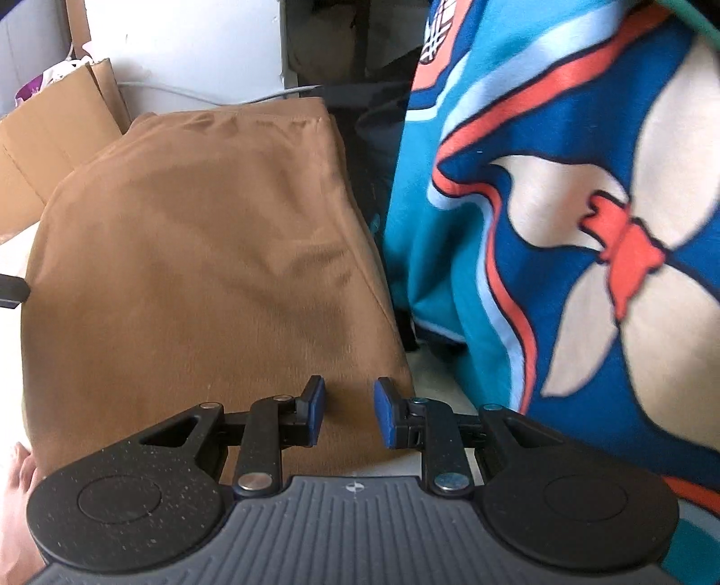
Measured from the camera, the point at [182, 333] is 5.9 inches away.
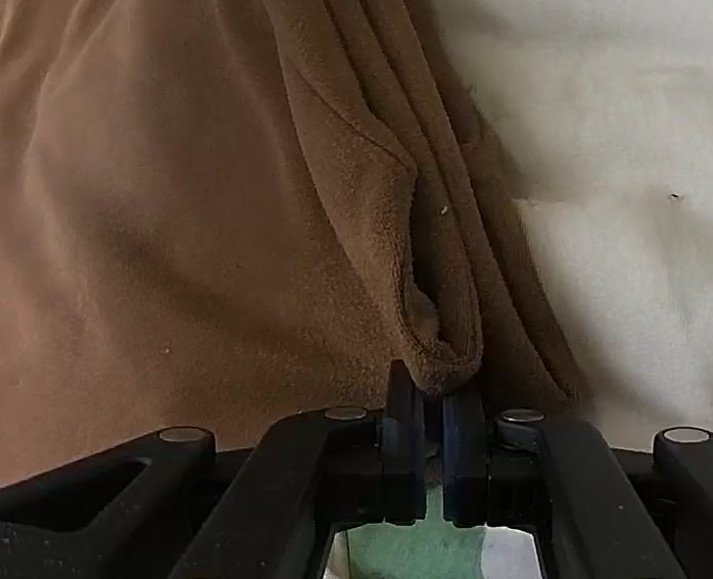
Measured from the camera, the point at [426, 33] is 7.5 inches away.
